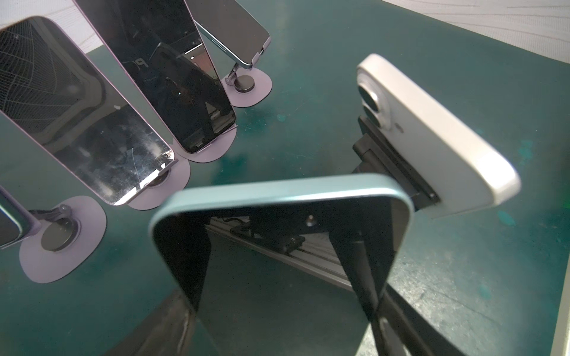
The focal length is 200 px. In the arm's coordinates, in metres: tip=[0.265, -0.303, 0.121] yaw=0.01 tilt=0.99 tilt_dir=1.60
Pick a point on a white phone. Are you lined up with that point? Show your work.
White phone: pixel (473, 179)
Going straight down, the gripper lands at: (282, 290)
Error right in the picture ≈ 0.063 m
Error up in the picture ≈ 0.025 m
Picture right, in the arm's axes = (cos(yaw), sin(yaw)) = (cos(0.01), sin(0.01)) = (1.000, 0.010)
Picture up, in the arm's axes = (-sin(yaw), cos(yaw)) = (-0.010, 1.000)
Move = error right × picture right + error up × picture up = 0.063 × (1.000, 0.010) + 0.025 × (-0.010, 1.000) = (0.063, 0.026) m
Target = tip + move = (0.265, -0.303) + (0.063, 0.026) = (0.328, -0.277) m
Distance to move = √(0.063² + 0.026²) = 0.068 m
Lined up (within 0.02 m)? 0.068 ≥ 0.02, so no
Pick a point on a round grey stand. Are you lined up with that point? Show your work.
Round grey stand: pixel (240, 99)
Going straight down, the gripper lands at: (282, 290)
Error right in the picture ≈ -0.062 m
Error up in the picture ≈ 0.242 m
Picture right, in the arm's axes = (cos(yaw), sin(yaw)) = (cos(0.01), sin(0.01)) = (1.000, 0.010)
Picture up, in the arm's axes = (-sin(yaw), cos(yaw)) = (-0.010, 1.000)
Move = error right × picture right + error up × picture up = -0.062 × (1.000, 0.010) + 0.242 × (-0.010, 1.000) = (-0.064, 0.241) m
Target = tip + move = (0.265, -0.303) + (-0.064, 0.241) = (0.201, -0.062) m
Distance to move = √((-0.064)² + 0.241²) = 0.249 m
Lined up (within 0.02 m)? 0.249 ≥ 0.02, so no
